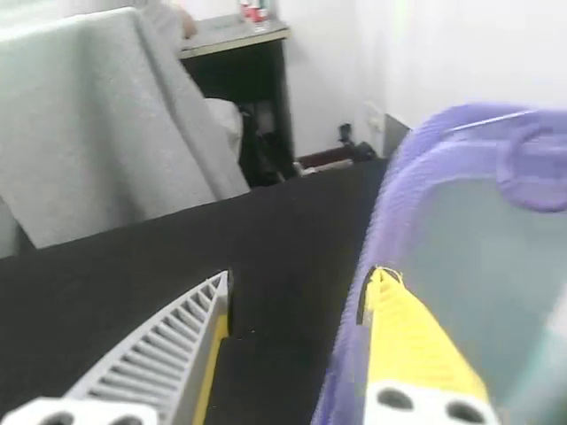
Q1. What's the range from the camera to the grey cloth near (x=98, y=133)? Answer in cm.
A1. Around 55.8 cm.

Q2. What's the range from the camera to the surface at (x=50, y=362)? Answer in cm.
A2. Around 36.4 cm.

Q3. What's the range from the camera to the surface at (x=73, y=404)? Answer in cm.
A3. Around 6.6 cm.

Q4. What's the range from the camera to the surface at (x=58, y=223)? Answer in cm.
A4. Around 60.4 cm.

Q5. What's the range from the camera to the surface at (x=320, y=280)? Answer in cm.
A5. Around 39.1 cm.

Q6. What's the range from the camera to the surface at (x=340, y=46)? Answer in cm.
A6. Around 161.6 cm.

